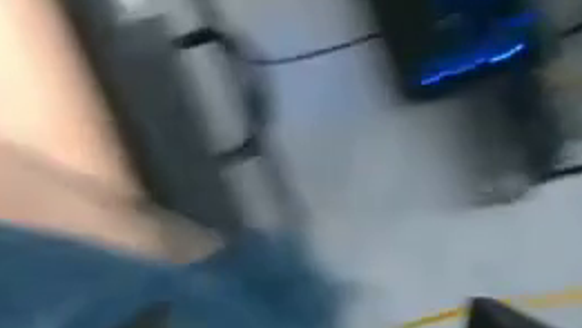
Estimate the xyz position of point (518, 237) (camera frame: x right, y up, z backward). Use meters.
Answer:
(0.934, -0.310, -3.035)

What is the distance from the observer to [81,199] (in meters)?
0.321

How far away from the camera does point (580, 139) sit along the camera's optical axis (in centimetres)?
293.5

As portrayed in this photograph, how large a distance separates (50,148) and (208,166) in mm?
87

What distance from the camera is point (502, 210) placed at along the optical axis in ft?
9.749

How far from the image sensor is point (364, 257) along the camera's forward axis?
212.5 centimetres

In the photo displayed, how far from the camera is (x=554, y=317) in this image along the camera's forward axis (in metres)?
3.138

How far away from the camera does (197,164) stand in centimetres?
36.4

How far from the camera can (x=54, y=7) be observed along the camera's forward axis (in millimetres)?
332

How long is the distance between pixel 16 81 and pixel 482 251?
8.548 feet

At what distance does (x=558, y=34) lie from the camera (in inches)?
91.33

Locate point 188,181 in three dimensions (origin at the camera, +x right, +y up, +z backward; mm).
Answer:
(-51, -9, -350)

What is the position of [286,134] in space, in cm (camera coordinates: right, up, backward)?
(-1.6, 7.4, -194.7)

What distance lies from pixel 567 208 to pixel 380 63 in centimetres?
161.7

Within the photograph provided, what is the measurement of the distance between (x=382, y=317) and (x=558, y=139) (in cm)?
115.8

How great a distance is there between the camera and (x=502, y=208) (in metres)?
2.972
